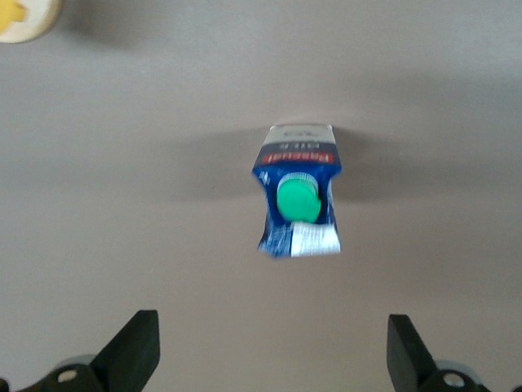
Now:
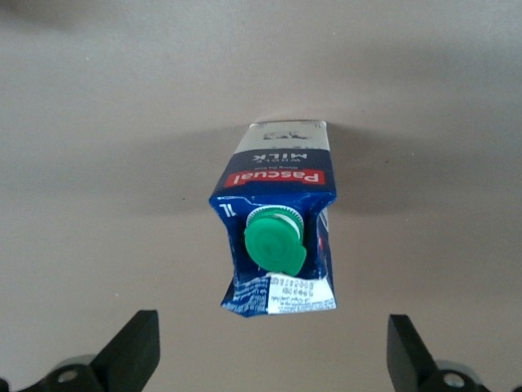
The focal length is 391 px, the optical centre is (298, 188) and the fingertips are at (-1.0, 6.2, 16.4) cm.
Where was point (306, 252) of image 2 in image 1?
[320, 206]
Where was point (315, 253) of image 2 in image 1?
[326, 207]
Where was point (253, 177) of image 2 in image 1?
[282, 157]
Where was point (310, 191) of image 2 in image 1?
[323, 165]
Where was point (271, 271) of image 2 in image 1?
[295, 221]
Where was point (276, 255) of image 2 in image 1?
[299, 208]
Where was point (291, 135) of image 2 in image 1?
[305, 133]
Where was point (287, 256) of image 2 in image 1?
[307, 209]
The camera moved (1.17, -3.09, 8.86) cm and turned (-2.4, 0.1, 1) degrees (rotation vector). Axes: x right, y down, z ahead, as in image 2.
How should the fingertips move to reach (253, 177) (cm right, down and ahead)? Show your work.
Same point in image 1: (282, 157)
Lens distortion: small
Without the rotation = (282, 157) rotated by (2.4, -0.1, -1) degrees = (281, 141)
Shift in y = 141 − 177 = -36 px
Pixels from centre = 141 − 188 = -47 px
Depth = (focal length × move down − pixels from centre × move ahead) ÷ shift = (391 × (-3.09) − (-47) × 8.86) ÷ (-36) = (-1208.19 − (-416.42)) ÷ (-36) = -791.77 ÷ (-36) = 22.0 cm
Right of the camera = (x − centre x) × depth ÷ focal length = (253 − 298) × 22.0 ÷ 391 = -2.5 cm
Down from the camera = (y − centre y) × depth ÷ focal length = (177 − 188) × 22.0 ÷ 391 = -0.6 cm
Offset = (right, down, depth) − fingertips = (-2.5, -0.6, 22.0) − (-1.0, 6.2, 16.4) = (-1.5, -6.8, 5.6) cm
Between the fingers? no
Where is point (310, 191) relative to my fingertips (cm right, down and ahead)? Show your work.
Same point in image 1: (323, 165)
Lens distortion: small
Without the rotation = (323, 165) rotated by (2.4, -0.1, -1) degrees = (322, 148)
Shift in y = 148 − 191 = -43 px
Pixels from centre = 148 − 188 = -40 px
Depth = (focal length × move down − pixels from centre × move ahead) ÷ shift = (391 × (-3.09) − (-40) × 8.86) ÷ (-43) = (-1208.19 − (-354.4)) ÷ (-43) = -853.79 ÷ (-43) = 19.9 cm
Right of the camera = (x − centre x) × depth ÷ focal length = (310 − 298) × 19.9 ÷ 391 = 0.6 cm
Down from the camera = (y − centre y) × depth ÷ focal length = (191 − 188) × 19.9 ÷ 391 = 0.2 cm
Offset = (right, down, depth) − fingertips = (0.6, 0.2, 19.9) − (-1.0, 6.2, 16.4) = (1.6, -6.0, 3.5) cm
Between the fingers? no
